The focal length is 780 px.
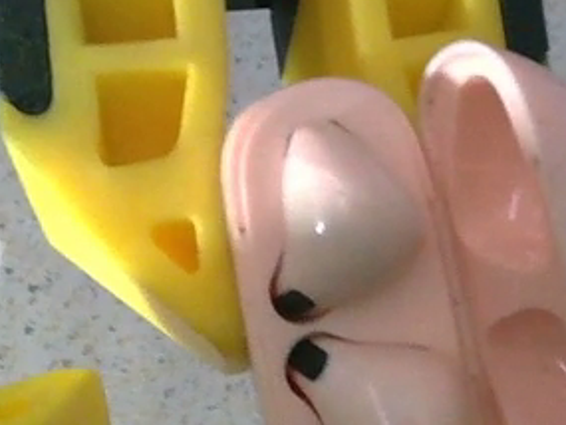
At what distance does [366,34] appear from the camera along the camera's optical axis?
9.2cm

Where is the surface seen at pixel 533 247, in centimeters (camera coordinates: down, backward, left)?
(0.3, -7.0, -2.3)

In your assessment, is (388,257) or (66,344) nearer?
(388,257)

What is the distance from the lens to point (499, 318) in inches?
2.96

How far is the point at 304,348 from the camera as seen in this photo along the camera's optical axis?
77 millimetres

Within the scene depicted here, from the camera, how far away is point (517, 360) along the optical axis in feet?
0.249

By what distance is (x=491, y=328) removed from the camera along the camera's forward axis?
7.6cm

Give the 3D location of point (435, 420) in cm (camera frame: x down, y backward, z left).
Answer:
(1.9, -7.4, -1.4)

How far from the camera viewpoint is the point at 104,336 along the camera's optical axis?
313mm

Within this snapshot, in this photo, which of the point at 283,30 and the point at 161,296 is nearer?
the point at 161,296

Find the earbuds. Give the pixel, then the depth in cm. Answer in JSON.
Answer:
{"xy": [350, 207], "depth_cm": 7.3}

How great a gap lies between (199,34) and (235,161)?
0.061ft

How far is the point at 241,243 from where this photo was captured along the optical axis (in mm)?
77

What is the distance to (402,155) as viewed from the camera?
0.078 meters

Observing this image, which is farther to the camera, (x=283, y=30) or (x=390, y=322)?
(x=283, y=30)

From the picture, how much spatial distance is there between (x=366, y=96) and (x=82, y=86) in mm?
31
